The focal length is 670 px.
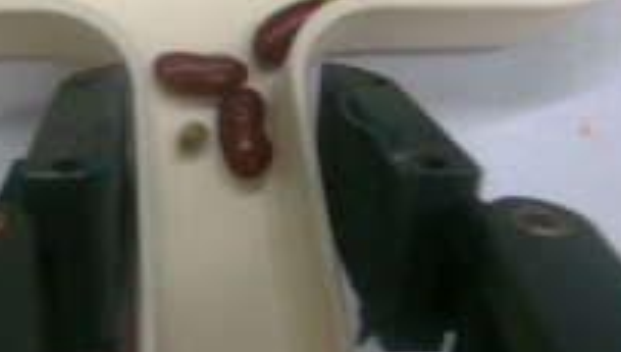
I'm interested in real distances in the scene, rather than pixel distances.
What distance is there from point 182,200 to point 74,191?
4.1cm

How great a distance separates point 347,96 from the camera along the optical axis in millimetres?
83

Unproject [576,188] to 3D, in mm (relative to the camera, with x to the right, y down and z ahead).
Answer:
(45, 2, 126)

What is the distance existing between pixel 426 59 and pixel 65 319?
83 millimetres

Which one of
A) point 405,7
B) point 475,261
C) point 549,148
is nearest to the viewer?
point 475,261

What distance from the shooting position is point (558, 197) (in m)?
0.12

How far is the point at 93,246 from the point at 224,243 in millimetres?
39

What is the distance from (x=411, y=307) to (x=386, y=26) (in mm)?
50

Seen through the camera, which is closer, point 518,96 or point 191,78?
point 191,78

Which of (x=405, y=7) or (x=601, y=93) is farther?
(x=601, y=93)

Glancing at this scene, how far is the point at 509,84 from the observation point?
0.428 ft

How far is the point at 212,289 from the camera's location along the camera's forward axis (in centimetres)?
9.8

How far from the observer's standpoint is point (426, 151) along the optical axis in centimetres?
7.0

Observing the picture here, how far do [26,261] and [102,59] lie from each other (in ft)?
0.18

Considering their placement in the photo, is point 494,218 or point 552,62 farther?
point 552,62

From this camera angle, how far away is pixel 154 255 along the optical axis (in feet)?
0.32

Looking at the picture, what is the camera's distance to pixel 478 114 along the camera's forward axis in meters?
0.13

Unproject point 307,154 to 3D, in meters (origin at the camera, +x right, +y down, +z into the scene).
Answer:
(-0.001, -0.003, 0.090)

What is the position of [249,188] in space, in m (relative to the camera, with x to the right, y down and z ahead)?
(-0.010, 0.002, 0.103)

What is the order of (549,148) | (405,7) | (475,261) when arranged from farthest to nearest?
1. (549,148)
2. (405,7)
3. (475,261)

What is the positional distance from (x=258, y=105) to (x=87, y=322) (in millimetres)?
49

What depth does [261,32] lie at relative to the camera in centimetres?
10.7

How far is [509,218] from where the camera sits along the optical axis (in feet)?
0.22
